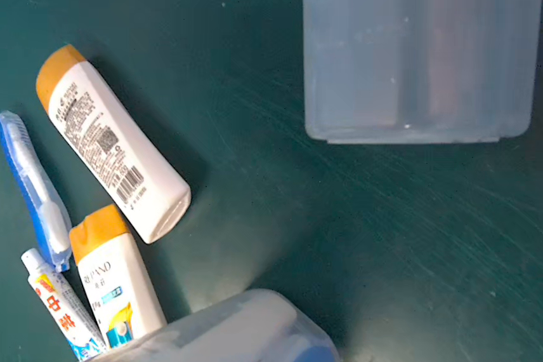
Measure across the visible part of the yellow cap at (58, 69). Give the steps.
Actual size ≈ 3.5 cm
Endpoints: (39, 96), (74, 48)
Size in pixels = √((74 - 39)² + (96 - 48)²) = 59 px
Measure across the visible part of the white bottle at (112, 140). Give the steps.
Actual size ≈ 3.7 cm
Endpoints: (84, 163), (135, 123)
Size in pixels = √((135 - 84)² + (163 - 123)²) = 65 px
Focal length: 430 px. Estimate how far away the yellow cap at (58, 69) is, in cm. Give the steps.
Depth = focal length × actual size / size in pixels = 430 × 3.5 / 59 = 25.5 cm
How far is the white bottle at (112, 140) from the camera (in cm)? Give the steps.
Depth = focal length × actual size / size in pixels = 430 × 3.7 / 65 = 24.5 cm
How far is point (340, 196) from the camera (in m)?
0.202
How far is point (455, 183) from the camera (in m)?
0.180
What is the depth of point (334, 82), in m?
0.141
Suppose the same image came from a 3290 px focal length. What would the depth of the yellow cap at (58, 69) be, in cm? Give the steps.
Depth = focal length × actual size / size in pixels = 3290 × 3.5 / 59 = 195.2 cm
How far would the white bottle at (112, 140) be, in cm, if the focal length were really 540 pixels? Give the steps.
Depth = focal length × actual size / size in pixels = 540 × 3.7 / 65 = 30.7 cm
